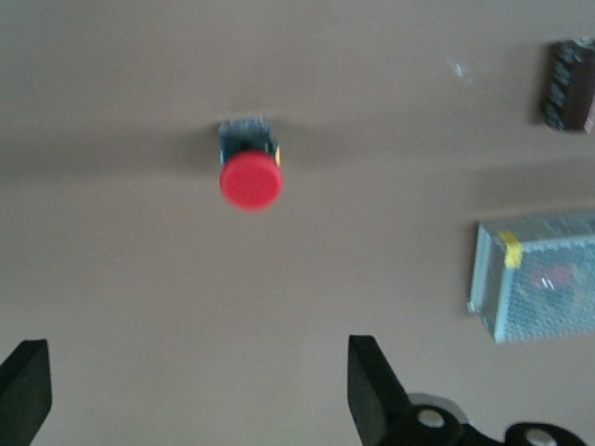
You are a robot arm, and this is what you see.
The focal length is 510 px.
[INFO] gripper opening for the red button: 1.4 inches.
